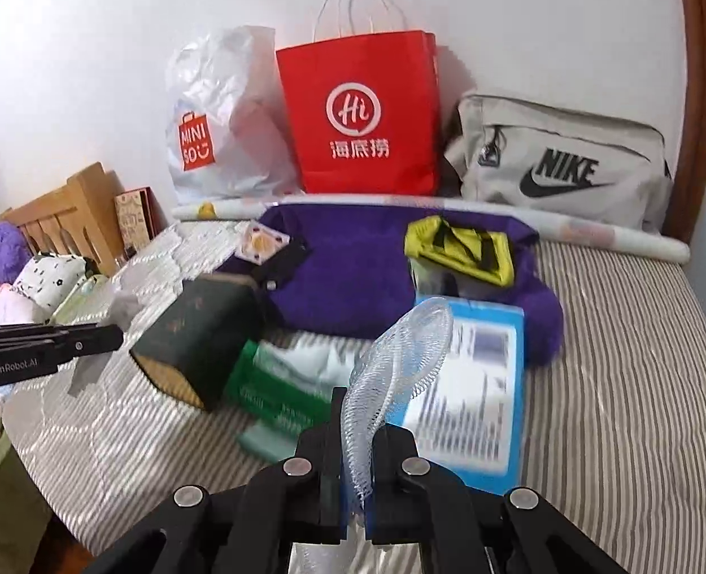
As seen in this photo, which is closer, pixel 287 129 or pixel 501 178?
pixel 501 178

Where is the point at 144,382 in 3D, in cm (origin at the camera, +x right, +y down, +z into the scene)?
(-22.1, 9.8, 31.0)

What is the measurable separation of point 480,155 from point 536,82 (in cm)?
20.4

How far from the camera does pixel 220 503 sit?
63 millimetres

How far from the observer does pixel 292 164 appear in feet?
1.937

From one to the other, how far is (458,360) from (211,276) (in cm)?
25.2

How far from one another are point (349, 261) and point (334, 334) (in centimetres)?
12.3

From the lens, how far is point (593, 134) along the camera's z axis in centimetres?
36.9

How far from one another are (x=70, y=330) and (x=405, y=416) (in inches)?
9.02

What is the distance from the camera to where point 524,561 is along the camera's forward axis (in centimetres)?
4.2

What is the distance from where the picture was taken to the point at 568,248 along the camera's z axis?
1.338 ft

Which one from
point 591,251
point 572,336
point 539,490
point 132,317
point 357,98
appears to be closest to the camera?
point 539,490

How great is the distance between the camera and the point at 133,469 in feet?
0.754

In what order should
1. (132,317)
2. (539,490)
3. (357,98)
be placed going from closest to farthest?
(539,490)
(132,317)
(357,98)

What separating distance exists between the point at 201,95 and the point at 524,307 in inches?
22.39

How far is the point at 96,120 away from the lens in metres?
0.743

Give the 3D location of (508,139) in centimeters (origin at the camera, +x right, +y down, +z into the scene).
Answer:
(21.5, -20.8, 42.0)

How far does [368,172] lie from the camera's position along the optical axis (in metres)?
0.535

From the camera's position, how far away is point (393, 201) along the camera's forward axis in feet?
1.540

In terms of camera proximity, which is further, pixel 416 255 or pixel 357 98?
pixel 357 98

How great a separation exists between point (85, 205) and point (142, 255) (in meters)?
0.529

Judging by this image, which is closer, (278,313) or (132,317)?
(132,317)

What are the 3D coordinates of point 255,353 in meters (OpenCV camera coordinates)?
(-0.083, 0.056, 0.281)
